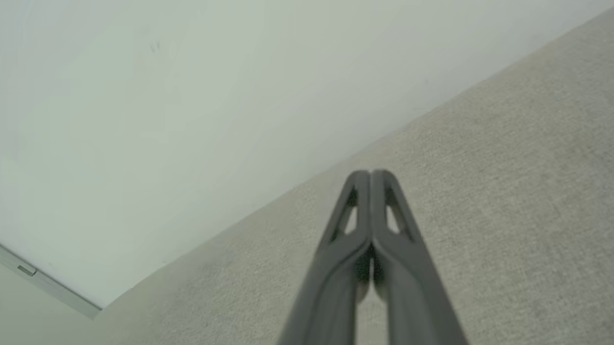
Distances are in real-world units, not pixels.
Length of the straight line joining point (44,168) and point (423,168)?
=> I'd say 79.9 centimetres.
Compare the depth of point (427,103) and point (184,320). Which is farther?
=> That would be point (427,103).
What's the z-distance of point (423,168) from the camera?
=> The camera is 35.2 centimetres from point (423,168).
